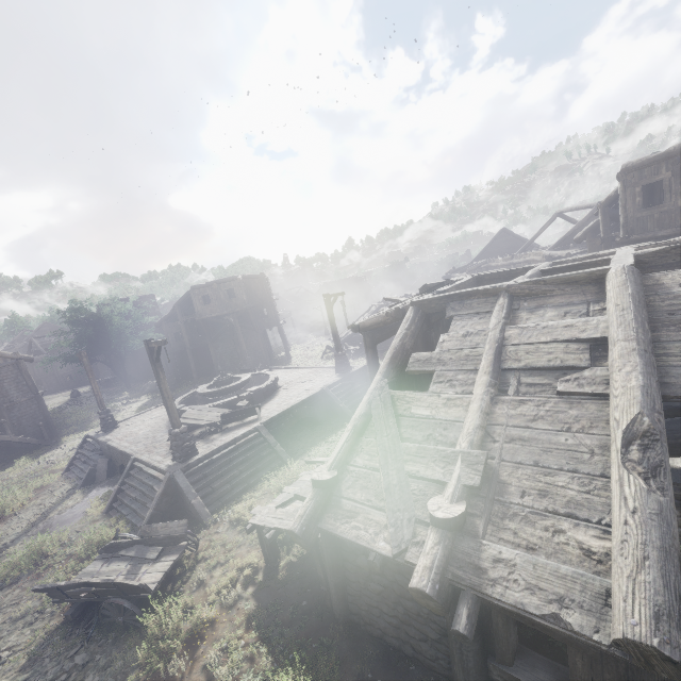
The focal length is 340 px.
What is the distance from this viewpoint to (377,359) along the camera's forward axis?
453 inches

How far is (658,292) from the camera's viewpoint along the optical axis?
5973 millimetres

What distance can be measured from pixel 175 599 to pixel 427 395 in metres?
7.61

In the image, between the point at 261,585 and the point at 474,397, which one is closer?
the point at 474,397

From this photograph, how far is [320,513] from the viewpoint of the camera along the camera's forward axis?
20.4 feet

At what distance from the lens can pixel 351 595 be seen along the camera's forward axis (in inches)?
266

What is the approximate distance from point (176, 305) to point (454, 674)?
3487 cm

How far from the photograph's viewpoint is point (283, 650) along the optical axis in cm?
670

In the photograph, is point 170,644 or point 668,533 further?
point 170,644

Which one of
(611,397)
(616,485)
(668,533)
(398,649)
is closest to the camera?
(668,533)

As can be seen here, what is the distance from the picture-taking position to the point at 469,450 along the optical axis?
5492mm

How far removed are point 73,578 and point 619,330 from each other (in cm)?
1527

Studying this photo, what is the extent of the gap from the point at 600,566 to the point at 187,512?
40.4ft

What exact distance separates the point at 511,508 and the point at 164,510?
11.6 metres

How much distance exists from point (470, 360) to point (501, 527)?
10.9ft

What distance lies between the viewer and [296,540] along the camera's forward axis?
623 cm

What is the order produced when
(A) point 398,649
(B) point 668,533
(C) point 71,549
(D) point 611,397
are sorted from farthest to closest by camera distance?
1. (C) point 71,549
2. (A) point 398,649
3. (D) point 611,397
4. (B) point 668,533

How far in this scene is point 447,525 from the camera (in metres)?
4.75

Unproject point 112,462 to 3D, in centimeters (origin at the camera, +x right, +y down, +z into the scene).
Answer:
(-1171, 625, 1747)

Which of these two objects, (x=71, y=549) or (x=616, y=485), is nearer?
(x=616, y=485)

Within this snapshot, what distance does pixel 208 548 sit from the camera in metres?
10.2

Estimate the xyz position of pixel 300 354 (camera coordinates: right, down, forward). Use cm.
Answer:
(-448, 161, 3825)

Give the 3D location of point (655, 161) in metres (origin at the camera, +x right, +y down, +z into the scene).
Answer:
(12.36, -7.02, 13.34)
